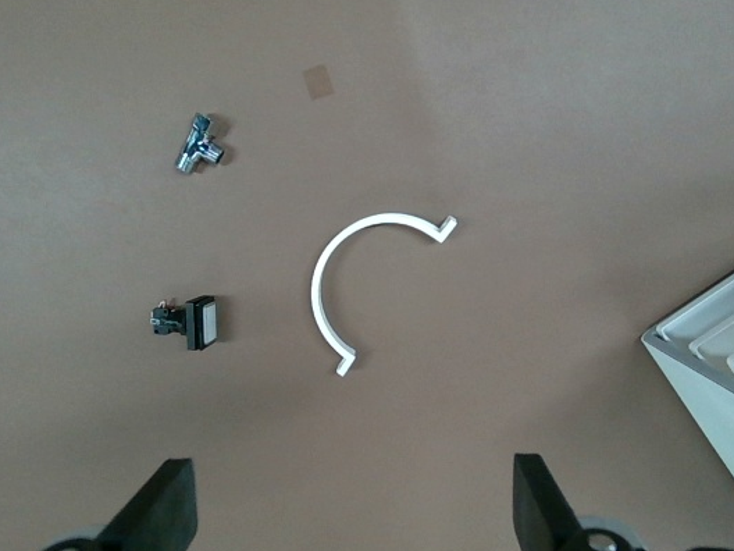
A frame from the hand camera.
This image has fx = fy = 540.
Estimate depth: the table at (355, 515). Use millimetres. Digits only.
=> 605
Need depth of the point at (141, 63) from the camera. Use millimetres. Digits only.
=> 526
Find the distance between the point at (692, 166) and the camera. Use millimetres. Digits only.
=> 535
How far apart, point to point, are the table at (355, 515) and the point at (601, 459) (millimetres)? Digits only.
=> 281
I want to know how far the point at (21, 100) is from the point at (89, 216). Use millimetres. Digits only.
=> 127
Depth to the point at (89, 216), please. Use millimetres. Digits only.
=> 552
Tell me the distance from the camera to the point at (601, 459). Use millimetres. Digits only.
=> 591
